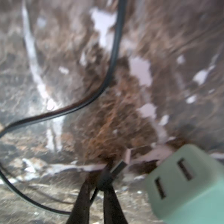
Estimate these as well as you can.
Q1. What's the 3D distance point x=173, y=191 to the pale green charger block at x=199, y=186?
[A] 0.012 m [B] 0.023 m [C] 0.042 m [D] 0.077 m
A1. [A] 0.012 m

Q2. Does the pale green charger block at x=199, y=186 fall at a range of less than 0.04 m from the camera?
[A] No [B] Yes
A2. [A] No

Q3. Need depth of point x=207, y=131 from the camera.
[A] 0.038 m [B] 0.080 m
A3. [B] 0.080 m

